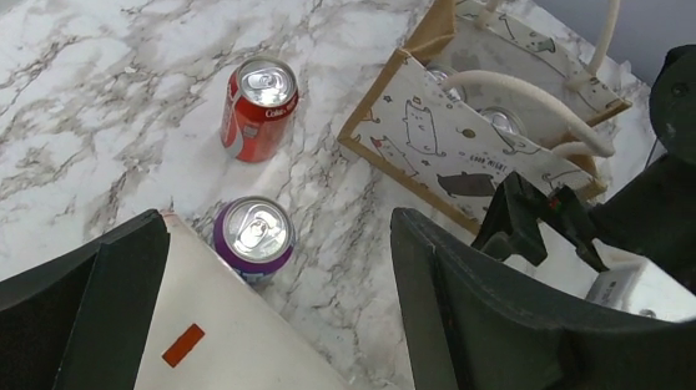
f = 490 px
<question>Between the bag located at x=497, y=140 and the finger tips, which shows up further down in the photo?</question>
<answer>the finger tips</answer>
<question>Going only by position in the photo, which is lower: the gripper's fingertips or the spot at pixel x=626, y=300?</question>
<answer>the spot at pixel x=626, y=300</answer>
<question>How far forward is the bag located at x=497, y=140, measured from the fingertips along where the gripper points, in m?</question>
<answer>0.205 m</answer>
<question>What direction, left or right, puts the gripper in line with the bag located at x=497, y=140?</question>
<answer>right</answer>
